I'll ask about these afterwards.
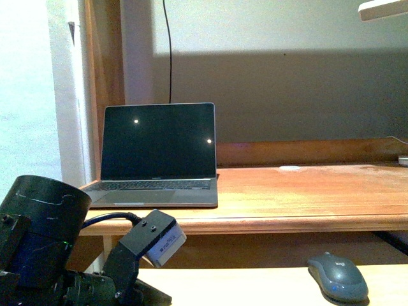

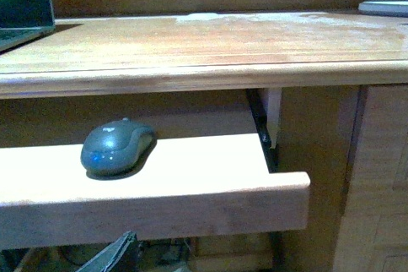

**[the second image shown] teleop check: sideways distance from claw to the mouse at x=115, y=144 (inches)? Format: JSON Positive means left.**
{"left_in": 4.7}

